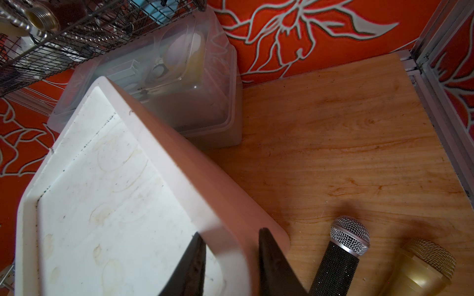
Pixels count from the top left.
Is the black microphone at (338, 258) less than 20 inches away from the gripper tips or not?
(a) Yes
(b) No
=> (a) Yes
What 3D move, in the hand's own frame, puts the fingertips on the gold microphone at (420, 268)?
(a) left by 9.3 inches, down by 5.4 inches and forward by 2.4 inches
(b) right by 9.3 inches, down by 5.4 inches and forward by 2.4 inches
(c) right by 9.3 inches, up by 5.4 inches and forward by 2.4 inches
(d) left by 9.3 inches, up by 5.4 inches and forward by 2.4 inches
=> (b) right by 9.3 inches, down by 5.4 inches and forward by 2.4 inches
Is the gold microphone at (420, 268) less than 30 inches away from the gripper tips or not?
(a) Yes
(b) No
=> (a) Yes
